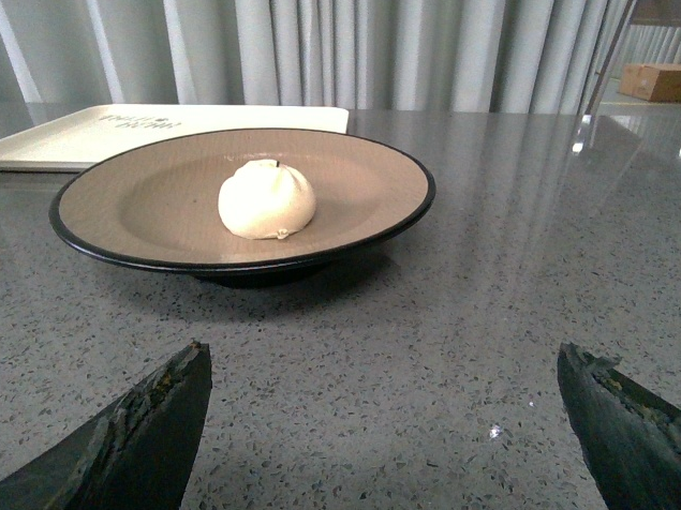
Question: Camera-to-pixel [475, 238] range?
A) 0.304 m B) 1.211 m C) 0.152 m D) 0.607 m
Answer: A)

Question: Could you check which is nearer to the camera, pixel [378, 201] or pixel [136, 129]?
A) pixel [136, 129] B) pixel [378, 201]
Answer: B)

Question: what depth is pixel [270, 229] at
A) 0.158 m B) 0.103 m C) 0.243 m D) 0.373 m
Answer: C)

